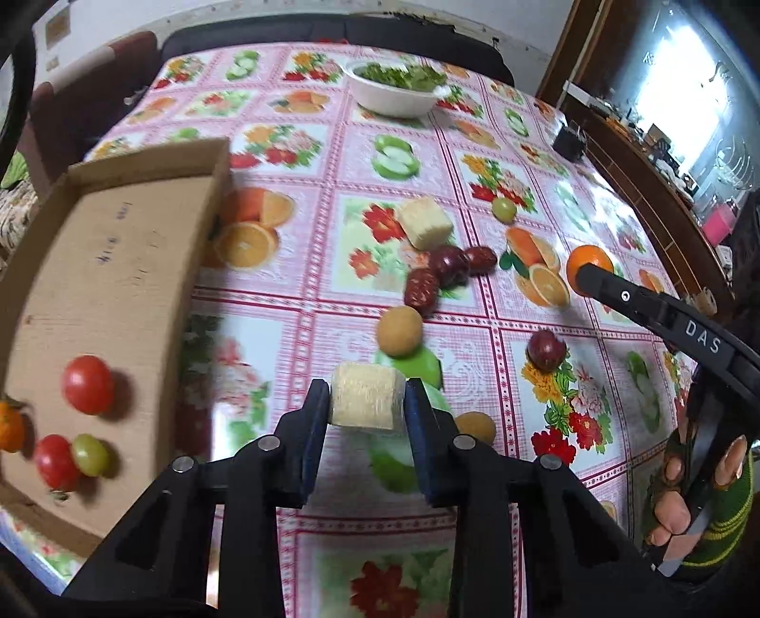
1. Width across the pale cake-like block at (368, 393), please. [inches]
Something like 1.1 inches.
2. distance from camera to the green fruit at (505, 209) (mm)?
The depth is 237 millimeters.
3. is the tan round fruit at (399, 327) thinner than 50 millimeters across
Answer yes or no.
Yes
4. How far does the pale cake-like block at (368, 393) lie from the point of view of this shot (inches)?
Roughly 4.2 inches.
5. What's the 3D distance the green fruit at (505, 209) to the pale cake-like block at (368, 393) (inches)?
About 8.7 inches apart.
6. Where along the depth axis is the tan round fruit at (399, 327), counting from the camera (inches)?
That's 6.0 inches.
